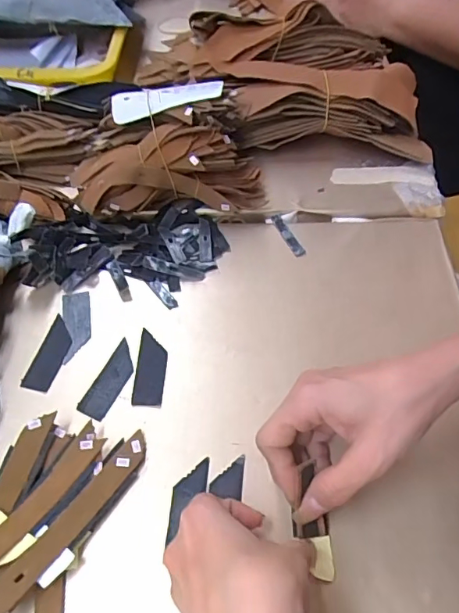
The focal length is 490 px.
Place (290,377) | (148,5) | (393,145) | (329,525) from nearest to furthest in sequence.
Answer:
(329,525)
(290,377)
(393,145)
(148,5)

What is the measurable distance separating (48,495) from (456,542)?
0.853 feet

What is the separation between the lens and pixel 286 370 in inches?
15.14

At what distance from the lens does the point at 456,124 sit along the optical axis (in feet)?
2.240

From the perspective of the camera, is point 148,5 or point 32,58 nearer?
point 32,58

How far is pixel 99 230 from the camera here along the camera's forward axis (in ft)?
1.496

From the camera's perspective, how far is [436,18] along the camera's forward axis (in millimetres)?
612

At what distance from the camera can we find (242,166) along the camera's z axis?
0.472 m

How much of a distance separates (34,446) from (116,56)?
1.482ft

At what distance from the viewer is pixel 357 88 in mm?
499

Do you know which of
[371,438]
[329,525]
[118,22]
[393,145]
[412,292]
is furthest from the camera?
[118,22]

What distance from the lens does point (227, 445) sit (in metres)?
0.348

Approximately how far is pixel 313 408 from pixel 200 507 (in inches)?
3.32

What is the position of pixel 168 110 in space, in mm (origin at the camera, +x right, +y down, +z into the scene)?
(-54, -171, 431)

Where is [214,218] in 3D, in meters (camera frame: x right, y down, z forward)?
(-0.015, -0.085, 0.477)

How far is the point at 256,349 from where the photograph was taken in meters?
0.397

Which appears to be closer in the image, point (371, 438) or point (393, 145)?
point (371, 438)

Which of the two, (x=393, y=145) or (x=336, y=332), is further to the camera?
(x=393, y=145)

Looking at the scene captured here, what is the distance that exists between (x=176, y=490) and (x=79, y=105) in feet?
1.354

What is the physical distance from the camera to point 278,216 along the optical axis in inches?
18.60

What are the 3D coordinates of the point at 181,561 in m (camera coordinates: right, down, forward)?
(-0.024, 0.127, 0.246)

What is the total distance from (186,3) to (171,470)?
0.660 meters

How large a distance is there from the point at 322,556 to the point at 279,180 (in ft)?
1.120
